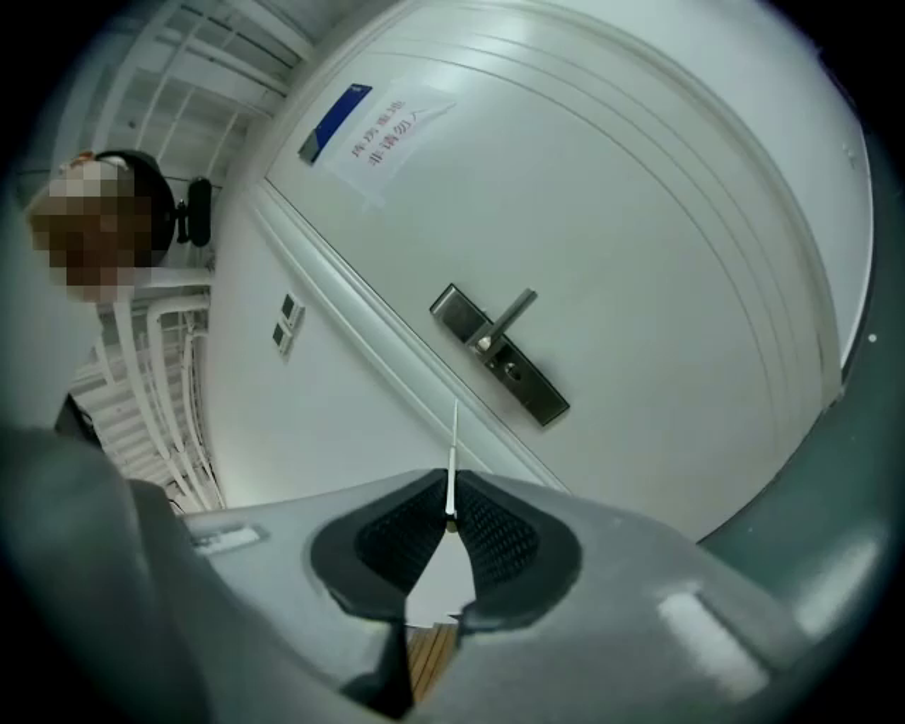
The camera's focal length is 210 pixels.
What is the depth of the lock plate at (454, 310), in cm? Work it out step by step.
True size ≈ 32.4 cm
Edges: (440, 296), (558, 416)
Size in the image = √((558 − 440)² + (416 − 296)²) = 168 px
Depth = focal length × true size ÷ size in the image = 210 × 32.4 ÷ 168 = 40.5 cm
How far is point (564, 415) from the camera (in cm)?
38.5
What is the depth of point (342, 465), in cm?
60.3
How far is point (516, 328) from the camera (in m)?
0.375
